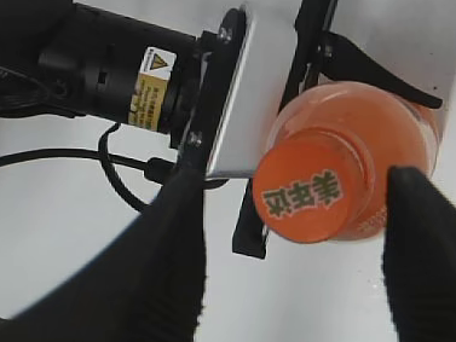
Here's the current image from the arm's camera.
Q1. How far apart are the fingertips and the cap at [316, 187]? Give it in cm.
A1. 3.1

